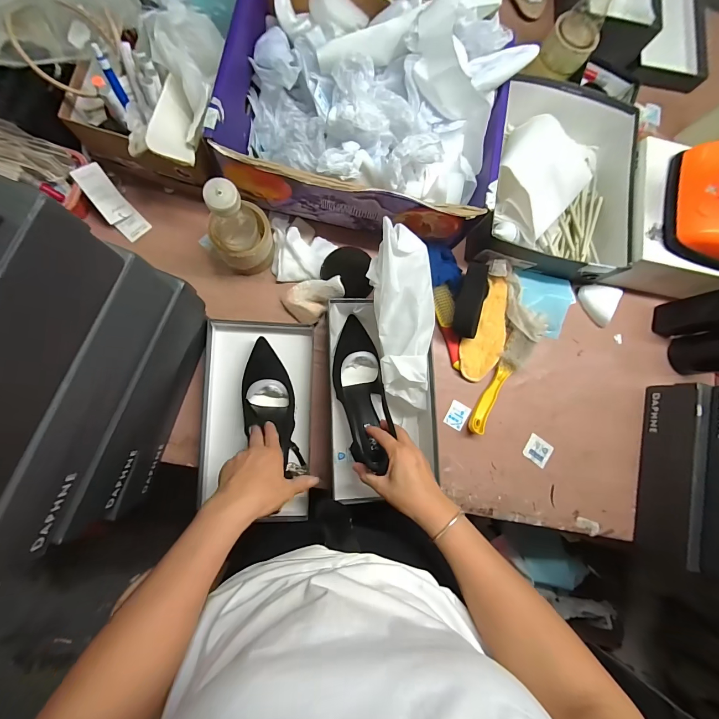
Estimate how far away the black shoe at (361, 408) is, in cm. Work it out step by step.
Edge pixels: (348, 316), (383, 475)
Real size across the line of sight ≈ 25.7 cm
Size in pixels = √((383 − 348)² + (475 − 316)²) = 163 px
Focal length ≈ 340 px
Depth = focal length × real size ÷ size in pixels = 340 × 25.7 ÷ 163 = 53.6 cm
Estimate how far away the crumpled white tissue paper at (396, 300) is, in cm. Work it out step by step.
Edge pixels: (396, 223), (416, 408)
Real size across the line of sight ≈ 27.3 cm
Size in pixels = √((416 − 396)² + (408 − 223)²) = 186 px
Depth = focal length × real size ÷ size in pixels = 340 × 27.3 ÷ 186 = 49.9 cm
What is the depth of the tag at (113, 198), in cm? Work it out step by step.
Edge pixels: (79, 167), (140, 237)
Real size across the line of sight ≈ 14.9 cm
Size in pixels = √((140 − 79)² + (237 − 167)²) = 93 px
Depth = focal length × real size ÷ size in pixels = 340 × 14.9 ÷ 93 = 54.5 cm
